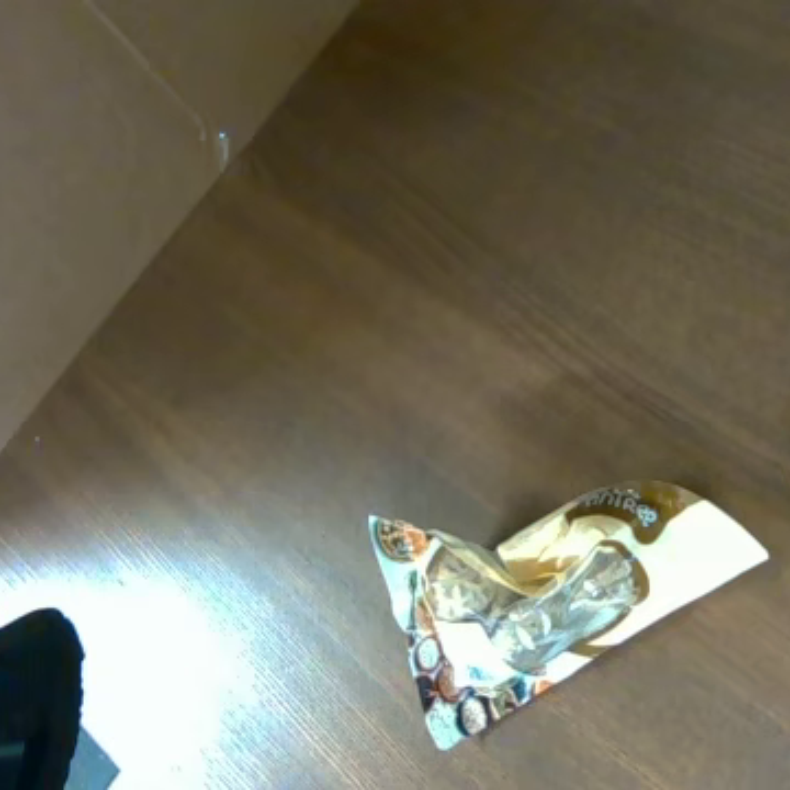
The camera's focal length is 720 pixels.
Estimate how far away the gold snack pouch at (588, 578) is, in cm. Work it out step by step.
Physical size ≈ 19.6 cm
Endpoints: (406, 633), (744, 532)
Apparent size = √((744 - 406)² + (633 - 532)²) = 353 px
Depth = focal length × physical size / apparent size = 720 × 19.6 / 353 = 40.0 cm
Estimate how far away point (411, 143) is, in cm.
55.3
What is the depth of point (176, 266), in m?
0.570
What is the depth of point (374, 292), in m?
0.521
